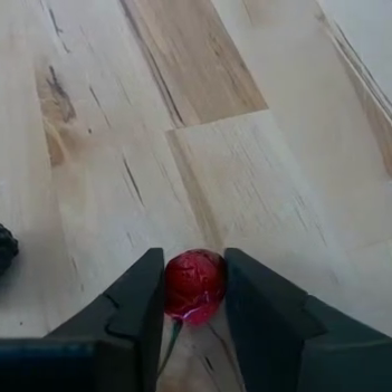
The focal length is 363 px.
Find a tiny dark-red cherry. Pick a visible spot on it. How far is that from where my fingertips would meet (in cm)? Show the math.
Where the fingertips would meet: at (200, 267), depth ≈ 11.0 cm
Tiny dark-red cherry: at (195, 280), depth ≈ 9.9 cm
Forward = object depth − fingertip depth = 9.9 − 11.0 = -1.1 cm
Right of the fingertips ≈ -0.2 cm
Down from the fingertips ≈ 0.2 cm
Distance = √(forward² + right² + down²) = √((-1.1)² + (-0.2)² + 0.2²) = 1.1 cm
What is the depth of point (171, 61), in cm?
15.7
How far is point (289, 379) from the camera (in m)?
0.063
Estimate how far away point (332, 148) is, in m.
0.138
